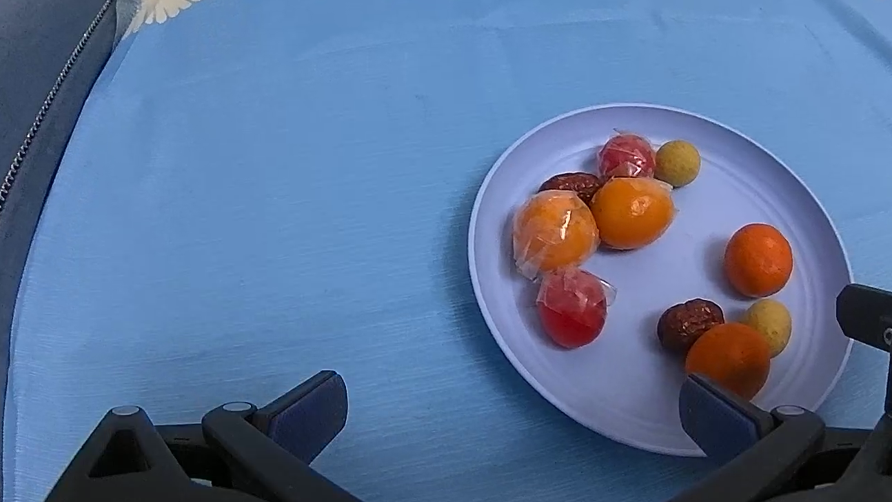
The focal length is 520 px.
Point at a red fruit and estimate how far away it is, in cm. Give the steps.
Pixel: (571, 303)
Opposite edges: (564, 270), (583, 345)
Size in pixels = sqrt((583 - 564)**2 + (345 - 270)**2) = 77 px
True size ~ 3.4 cm
Distance = focal length * true size / size in pixels = 520 * 3.4 / 77 = 23.0 cm
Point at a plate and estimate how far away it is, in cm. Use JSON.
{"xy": [617, 384], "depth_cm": 21.8}
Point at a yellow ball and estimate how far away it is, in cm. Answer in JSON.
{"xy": [766, 316], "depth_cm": 21.8}
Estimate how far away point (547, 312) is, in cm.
22.0
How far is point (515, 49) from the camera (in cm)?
35.1
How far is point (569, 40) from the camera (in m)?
0.361
